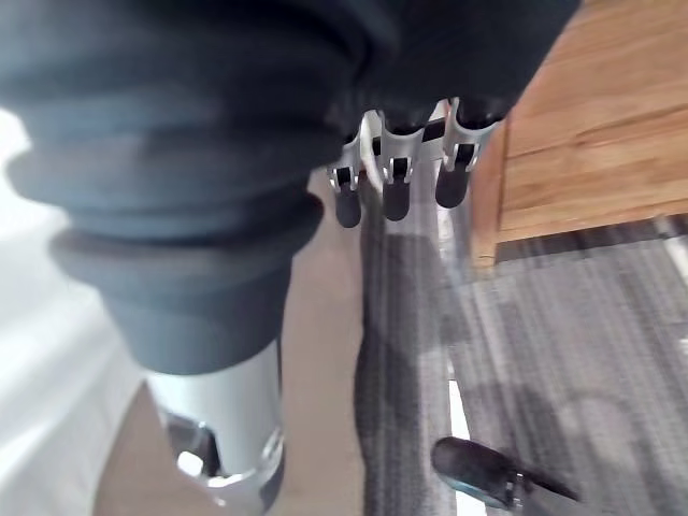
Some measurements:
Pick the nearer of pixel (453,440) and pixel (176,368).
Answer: Pixel (176,368)
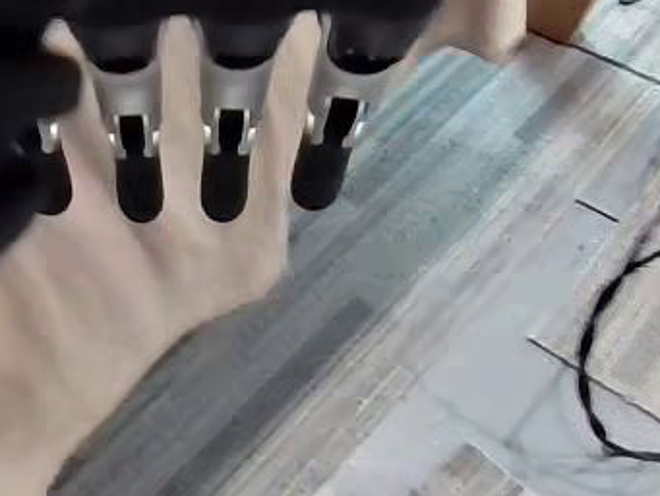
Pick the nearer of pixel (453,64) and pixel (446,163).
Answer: Pixel (446,163)
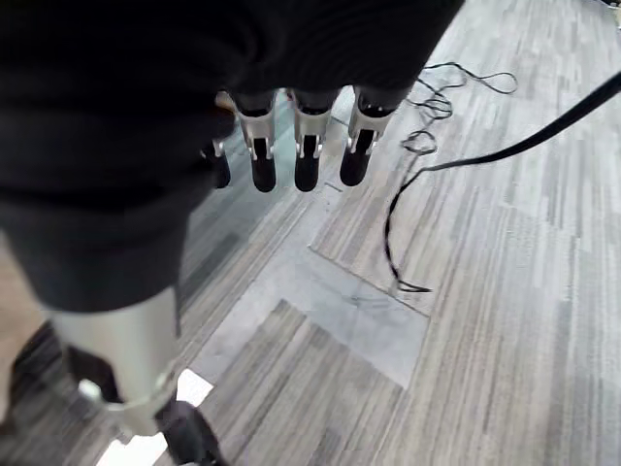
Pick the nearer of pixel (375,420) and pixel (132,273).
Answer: Pixel (132,273)
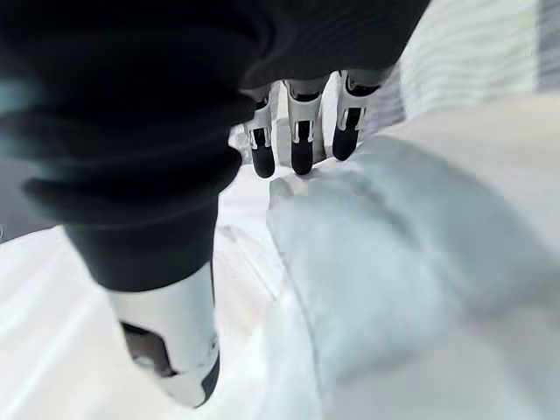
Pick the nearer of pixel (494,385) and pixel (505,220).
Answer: Pixel (494,385)
